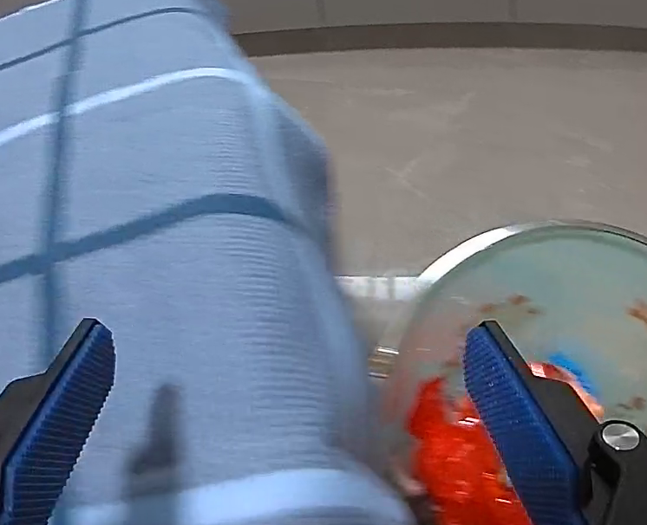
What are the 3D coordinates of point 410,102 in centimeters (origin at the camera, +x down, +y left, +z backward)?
(-30.8, -17.3, -100.8)

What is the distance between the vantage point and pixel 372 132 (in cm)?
96.7

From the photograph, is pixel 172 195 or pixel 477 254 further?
pixel 477 254

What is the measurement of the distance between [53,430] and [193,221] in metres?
0.108

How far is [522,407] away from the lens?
0.090 m

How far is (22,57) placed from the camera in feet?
1.001

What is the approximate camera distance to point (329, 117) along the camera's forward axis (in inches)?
39.96

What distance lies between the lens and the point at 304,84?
1100mm

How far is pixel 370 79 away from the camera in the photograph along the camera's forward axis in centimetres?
107.9

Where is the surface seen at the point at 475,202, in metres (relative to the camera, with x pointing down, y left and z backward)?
(-0.092, -0.244, -0.833)

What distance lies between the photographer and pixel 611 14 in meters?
0.961

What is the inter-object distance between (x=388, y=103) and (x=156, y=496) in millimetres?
986

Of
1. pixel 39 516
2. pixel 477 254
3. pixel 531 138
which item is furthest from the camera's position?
pixel 531 138

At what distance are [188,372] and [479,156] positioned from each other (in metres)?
0.839

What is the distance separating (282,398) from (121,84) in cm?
19.6

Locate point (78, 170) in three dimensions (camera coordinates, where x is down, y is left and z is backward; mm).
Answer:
(-38, 105, -212)

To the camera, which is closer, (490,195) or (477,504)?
(477,504)

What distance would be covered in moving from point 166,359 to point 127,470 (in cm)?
3.5

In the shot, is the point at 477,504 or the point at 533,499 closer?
the point at 533,499

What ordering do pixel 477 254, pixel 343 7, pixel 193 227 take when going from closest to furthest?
1. pixel 193 227
2. pixel 477 254
3. pixel 343 7

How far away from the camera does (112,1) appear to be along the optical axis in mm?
344

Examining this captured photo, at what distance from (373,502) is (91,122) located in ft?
0.682

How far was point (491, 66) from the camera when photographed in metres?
1.053
